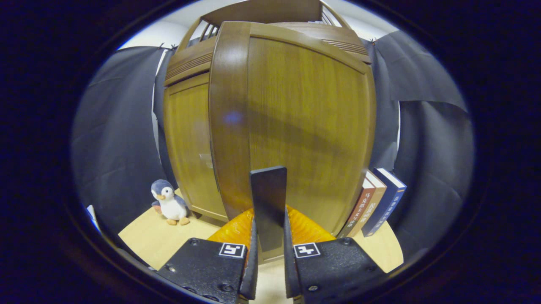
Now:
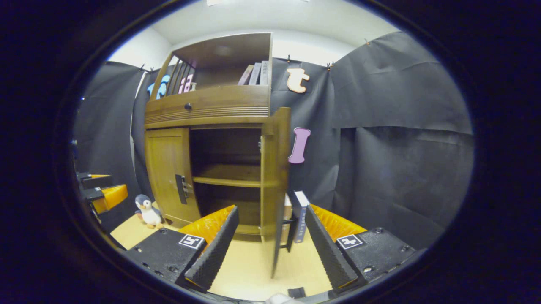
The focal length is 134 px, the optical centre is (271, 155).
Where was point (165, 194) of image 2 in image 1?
[192, 175]
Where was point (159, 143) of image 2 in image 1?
[184, 99]
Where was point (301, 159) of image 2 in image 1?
hidden
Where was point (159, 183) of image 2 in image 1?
[183, 159]
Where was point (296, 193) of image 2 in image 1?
[380, 170]
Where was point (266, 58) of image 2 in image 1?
[315, 18]
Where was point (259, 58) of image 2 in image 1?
[306, 18]
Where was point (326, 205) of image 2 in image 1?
hidden
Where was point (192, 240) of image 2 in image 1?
on the gripper
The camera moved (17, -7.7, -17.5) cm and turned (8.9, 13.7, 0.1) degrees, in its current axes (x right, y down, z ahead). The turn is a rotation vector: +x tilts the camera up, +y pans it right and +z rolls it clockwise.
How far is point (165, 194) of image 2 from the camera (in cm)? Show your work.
Same point in image 1: (192, 175)
Lens distortion: too large to triangulate
Estimated depth ≈ 44.2 cm
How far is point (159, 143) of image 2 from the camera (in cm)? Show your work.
Same point in image 1: (184, 99)
Lens distortion: too large to triangulate
Estimated depth ≈ 40.3 cm
